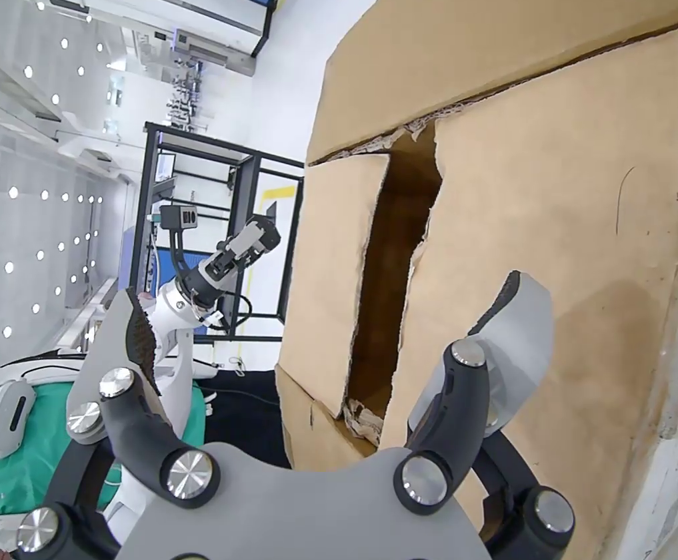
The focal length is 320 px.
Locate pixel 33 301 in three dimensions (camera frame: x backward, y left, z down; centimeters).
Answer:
(-444.6, 452.5, 34.1)

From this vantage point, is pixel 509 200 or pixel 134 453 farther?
pixel 509 200

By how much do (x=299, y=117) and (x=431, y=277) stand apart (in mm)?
2918

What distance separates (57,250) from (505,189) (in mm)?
6500

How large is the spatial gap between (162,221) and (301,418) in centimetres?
31.3

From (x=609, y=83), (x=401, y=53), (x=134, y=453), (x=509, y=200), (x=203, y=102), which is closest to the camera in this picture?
(x=134, y=453)

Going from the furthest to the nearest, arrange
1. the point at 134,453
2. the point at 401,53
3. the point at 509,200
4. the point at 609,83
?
the point at 401,53 > the point at 509,200 > the point at 609,83 > the point at 134,453

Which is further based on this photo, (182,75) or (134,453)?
(182,75)

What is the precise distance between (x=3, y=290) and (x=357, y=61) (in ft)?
18.955

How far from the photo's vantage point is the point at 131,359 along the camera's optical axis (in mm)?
87

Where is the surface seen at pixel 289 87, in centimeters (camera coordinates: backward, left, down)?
(-302.4, 49.7, -187.7)

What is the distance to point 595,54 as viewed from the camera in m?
0.117

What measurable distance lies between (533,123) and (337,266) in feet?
0.591

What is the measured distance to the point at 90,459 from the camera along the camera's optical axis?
0.071 m

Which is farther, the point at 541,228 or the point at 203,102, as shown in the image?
the point at 203,102

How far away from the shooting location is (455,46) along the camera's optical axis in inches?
7.00

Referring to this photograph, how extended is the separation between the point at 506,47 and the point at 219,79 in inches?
215.99

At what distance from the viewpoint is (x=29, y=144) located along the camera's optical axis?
13.276ft

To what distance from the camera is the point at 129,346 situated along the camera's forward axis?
3.59 inches

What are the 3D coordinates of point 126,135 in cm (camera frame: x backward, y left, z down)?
(-458.5, 326.2, -218.4)

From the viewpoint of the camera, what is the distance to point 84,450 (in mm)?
73

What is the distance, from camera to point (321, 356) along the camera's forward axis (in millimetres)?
298

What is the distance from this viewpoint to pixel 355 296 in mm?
258
